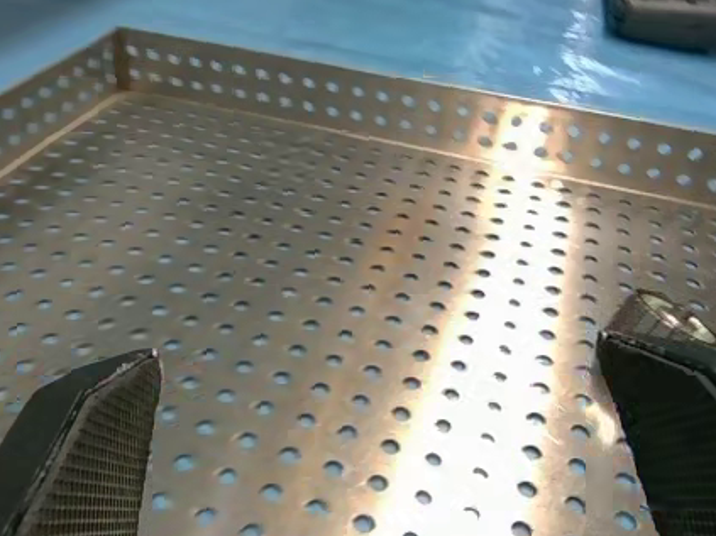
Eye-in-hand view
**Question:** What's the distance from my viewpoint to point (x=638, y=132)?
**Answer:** 362 millimeters.

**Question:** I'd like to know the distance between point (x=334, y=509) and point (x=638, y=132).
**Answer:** 265 millimeters.

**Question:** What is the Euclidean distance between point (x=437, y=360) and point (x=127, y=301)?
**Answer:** 132 millimeters.

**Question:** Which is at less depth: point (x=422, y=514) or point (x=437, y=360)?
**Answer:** Point (x=422, y=514).

